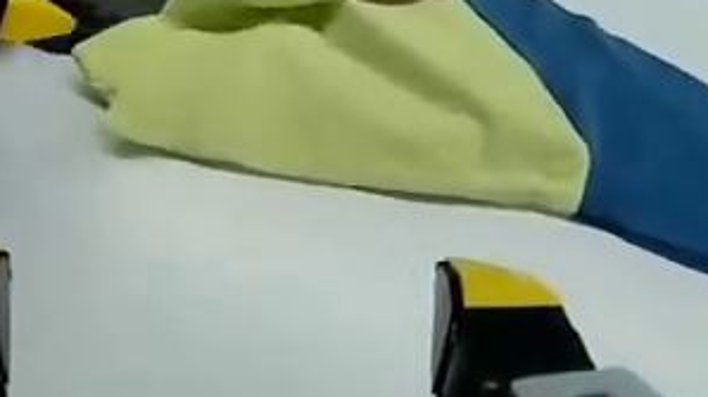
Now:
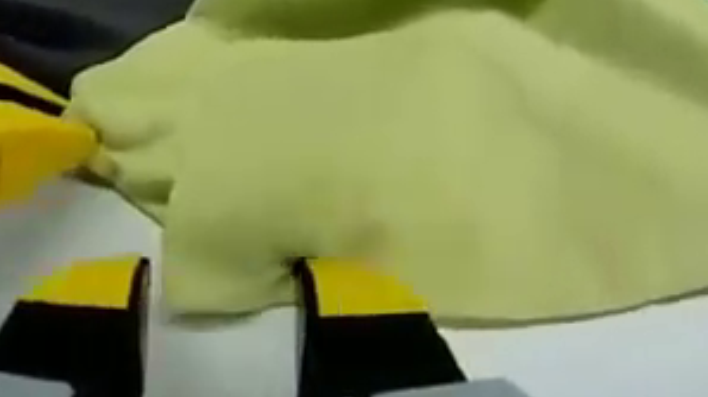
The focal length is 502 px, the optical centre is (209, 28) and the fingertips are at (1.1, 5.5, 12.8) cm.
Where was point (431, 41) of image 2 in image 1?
[254, 38]
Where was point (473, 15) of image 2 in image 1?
[290, 27]
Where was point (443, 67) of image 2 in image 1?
[256, 50]
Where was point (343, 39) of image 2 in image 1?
[220, 33]
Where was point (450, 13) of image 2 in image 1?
[275, 25]
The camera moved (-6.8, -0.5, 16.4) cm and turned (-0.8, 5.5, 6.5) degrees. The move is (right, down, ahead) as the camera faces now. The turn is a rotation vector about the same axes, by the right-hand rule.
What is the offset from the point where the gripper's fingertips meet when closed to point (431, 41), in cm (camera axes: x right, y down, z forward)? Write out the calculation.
Match in image 1: (254, 38)
Lens distortion: too large to triangulate
Depth by eye ≈ 14.3 cm
Right of the camera ≈ 6.8 cm
Down from the camera ≈ 0.4 cm
Offset = (right, down, depth) - fingertips = (6.8, 0.4, 14.3) - (1.1, 5.5, 12.8) = (5.7, -5.1, 1.5) cm
If I closed now, would that point be between the fingertips? no
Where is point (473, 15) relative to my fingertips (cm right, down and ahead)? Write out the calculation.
Match in image 1: (290, 27)
Lens distortion: too large to triangulate
Depth by eye ≈ 14.5 cm
Right of the camera ≈ 8.5 cm
Down from the camera ≈ -0.4 cm
Offset = (right, down, depth) - fingertips = (8.5, -0.4, 14.5) - (1.1, 5.5, 12.8) = (7.4, -5.9, 1.7) cm
If I closed now, would that point be between the fingertips? no
